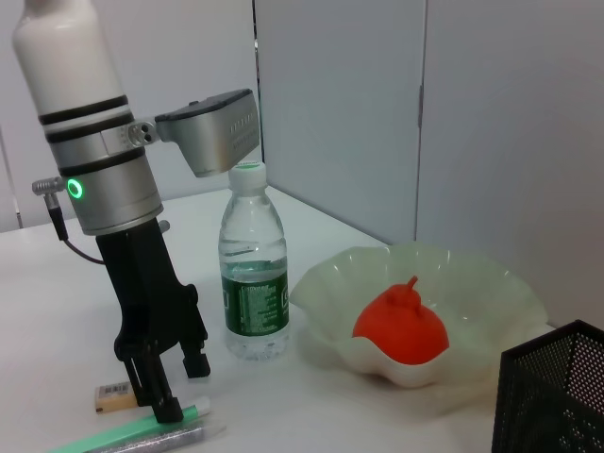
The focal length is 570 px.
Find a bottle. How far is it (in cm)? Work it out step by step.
Location: (253, 274)
Edges: (247, 162), (258, 360)
Apparent size = sqrt((258 - 247)^2 + (360 - 162)^2) = 198 px
Physical size: about 17.9 cm
Distance from the camera = focal length * physical size / apparent size = 570 * 17.9 / 198 = 51.5 cm
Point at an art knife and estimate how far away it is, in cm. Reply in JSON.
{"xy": [124, 433], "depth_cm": 42.7}
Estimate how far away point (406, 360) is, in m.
0.465
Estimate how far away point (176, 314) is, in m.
0.424
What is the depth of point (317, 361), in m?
0.519
